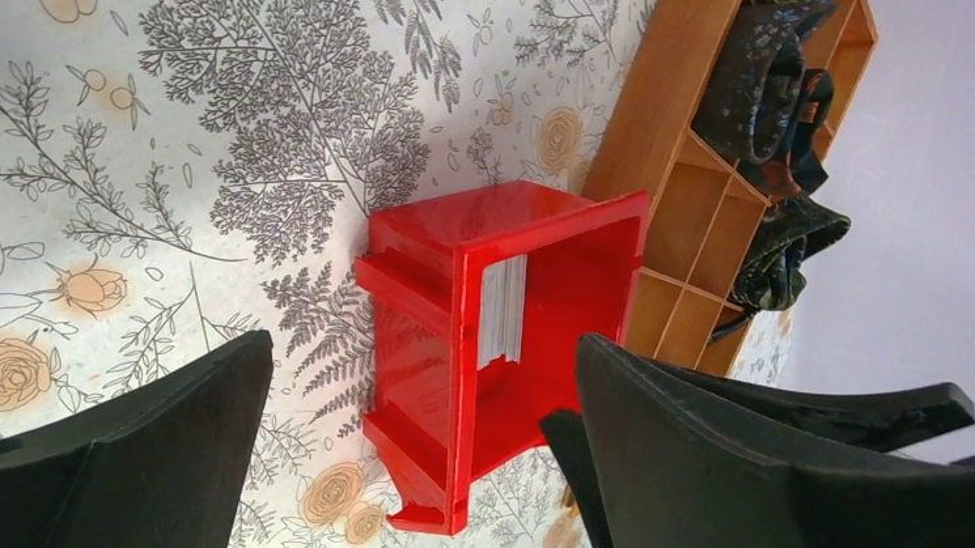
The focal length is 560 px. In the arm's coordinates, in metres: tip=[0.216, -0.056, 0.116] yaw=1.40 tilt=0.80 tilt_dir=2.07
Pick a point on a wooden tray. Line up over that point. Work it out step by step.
Wooden tray: pixel (655, 157)
Where the gripper would land: (255, 235)
Gap right in the picture ≈ 0.228 m
Gap up in the picture ≈ 0.010 m
Picture right, in the arm's axes = (cos(yaw), sin(yaw)) = (cos(1.40), sin(1.40)) = (0.170, 0.985)
Picture up, in the arm's axes = (-sin(yaw), cos(yaw)) = (-0.985, 0.170)
Move = gap right × picture right + gap up × picture up = 0.228 × (0.170, 0.985) + 0.010 × (-0.985, 0.170) = (0.029, 0.226) m
Goal = tip + move = (0.216, -0.056) + (0.029, 0.226) = (0.245, 0.170) m
Distance to move = √(0.029² + 0.226²) = 0.228 m
Lined up before the move (within 0.02 m)? 0.228 ≥ 0.02, so no
